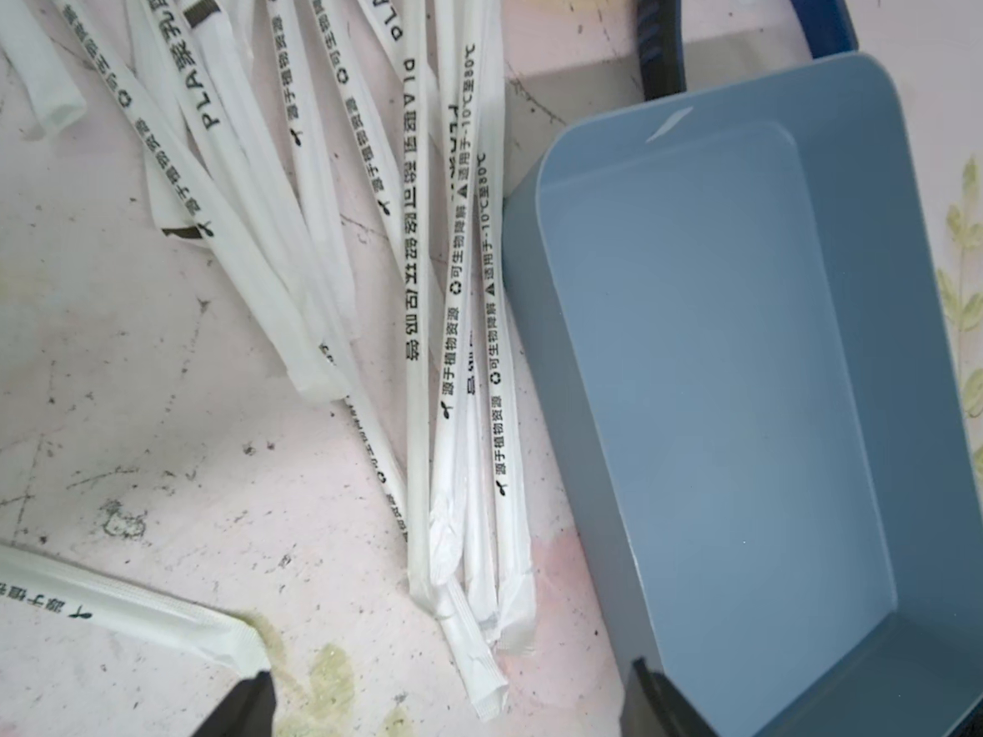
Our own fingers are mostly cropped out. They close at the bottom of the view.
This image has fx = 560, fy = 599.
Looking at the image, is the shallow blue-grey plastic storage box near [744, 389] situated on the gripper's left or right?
It's right for the shallow blue-grey plastic storage box.
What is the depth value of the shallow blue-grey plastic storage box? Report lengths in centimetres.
Estimated at 24.6 cm.
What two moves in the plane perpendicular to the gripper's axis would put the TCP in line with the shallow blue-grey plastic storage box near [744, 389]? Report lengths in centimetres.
Shift 12.8 cm to the right and 2.1 cm down.
